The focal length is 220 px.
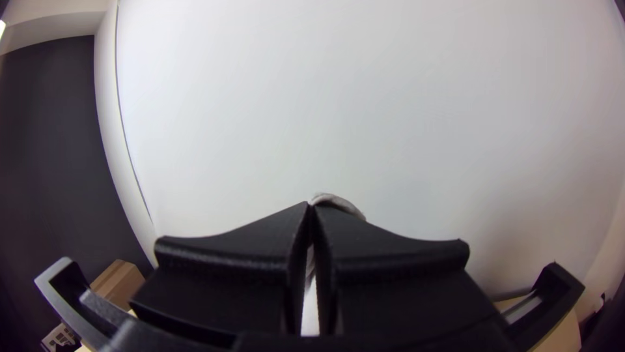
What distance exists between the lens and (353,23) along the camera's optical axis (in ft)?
1.058

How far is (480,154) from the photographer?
29.7 cm

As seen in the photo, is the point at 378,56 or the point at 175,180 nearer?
the point at 378,56

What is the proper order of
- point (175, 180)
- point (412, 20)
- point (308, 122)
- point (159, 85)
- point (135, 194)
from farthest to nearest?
point (135, 194)
point (175, 180)
point (159, 85)
point (308, 122)
point (412, 20)

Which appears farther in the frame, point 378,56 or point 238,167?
point 238,167

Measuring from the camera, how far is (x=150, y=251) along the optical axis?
42.35 inches

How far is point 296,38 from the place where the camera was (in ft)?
1.207

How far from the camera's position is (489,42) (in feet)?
0.786

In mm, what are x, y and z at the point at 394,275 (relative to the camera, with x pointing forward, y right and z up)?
(37, 16, -25)

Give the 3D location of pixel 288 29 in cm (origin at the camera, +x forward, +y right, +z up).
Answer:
(36.8, -4.2, 22.0)

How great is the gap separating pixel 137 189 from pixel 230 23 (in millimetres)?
950

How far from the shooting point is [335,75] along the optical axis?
362 mm

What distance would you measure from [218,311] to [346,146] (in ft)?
1.216

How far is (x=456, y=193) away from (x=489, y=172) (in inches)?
2.93

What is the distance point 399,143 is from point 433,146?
0.059m

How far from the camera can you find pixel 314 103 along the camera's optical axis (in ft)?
1.284

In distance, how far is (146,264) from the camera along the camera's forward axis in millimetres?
1204
